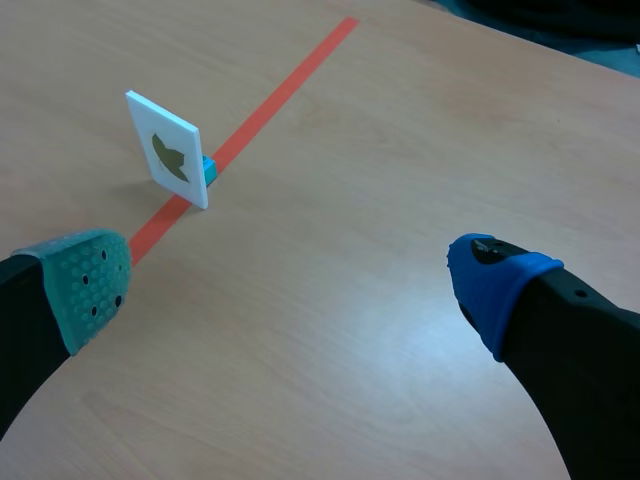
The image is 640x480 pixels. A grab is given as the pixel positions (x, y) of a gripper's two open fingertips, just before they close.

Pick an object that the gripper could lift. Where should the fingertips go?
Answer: [[126, 120], [219, 158]]

